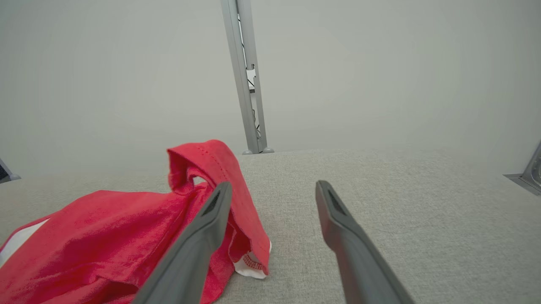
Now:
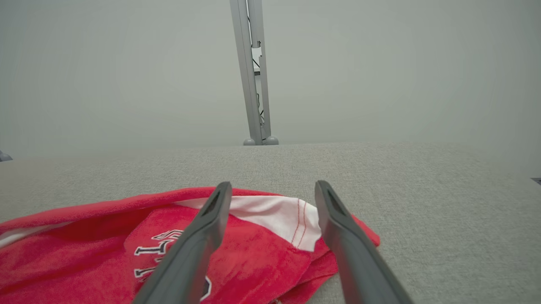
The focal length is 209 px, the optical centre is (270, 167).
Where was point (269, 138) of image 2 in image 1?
[265, 149]
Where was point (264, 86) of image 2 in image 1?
[259, 102]
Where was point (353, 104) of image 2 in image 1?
[340, 114]
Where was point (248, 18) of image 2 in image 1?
[243, 45]
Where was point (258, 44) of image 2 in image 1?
[252, 67]
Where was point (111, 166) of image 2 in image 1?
[127, 176]
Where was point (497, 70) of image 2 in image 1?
[466, 78]
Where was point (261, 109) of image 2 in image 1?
[257, 124]
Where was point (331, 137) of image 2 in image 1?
[322, 145]
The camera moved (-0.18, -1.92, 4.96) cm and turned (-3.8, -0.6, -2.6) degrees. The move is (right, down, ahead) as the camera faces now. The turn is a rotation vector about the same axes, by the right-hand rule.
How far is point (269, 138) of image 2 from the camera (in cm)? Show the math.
Match in image 1: (265, 149)
Lens distortion: small
Corrected for the turn = (265, 149) rotated by (3.8, 0.6, 2.6) degrees = (268, 135)
Shift in y = 135 - 138 = -3 px, too small to triangulate
Depth ≈ 66.1 cm
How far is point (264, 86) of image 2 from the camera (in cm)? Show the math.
Match in image 1: (259, 102)
Lens distortion: small
Corrected for the turn = (259, 102) rotated by (3.8, 0.6, 2.6) degrees = (264, 86)
Shift in x = 264 - 264 = 0 px, too small to triangulate
Depth ≈ 58.0 cm
